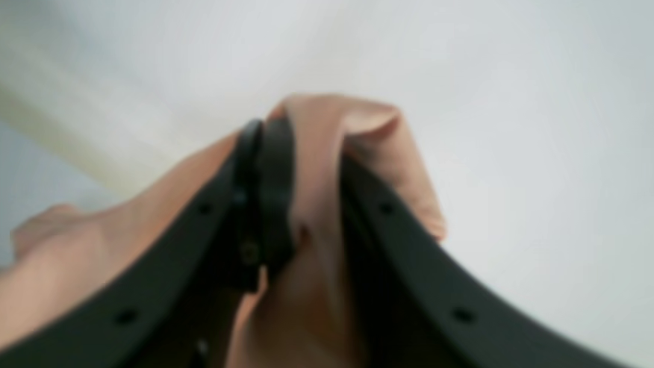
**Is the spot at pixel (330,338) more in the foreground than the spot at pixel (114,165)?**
Yep.

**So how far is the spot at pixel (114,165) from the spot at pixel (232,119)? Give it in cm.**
22.0

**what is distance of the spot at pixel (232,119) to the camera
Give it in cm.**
57.9

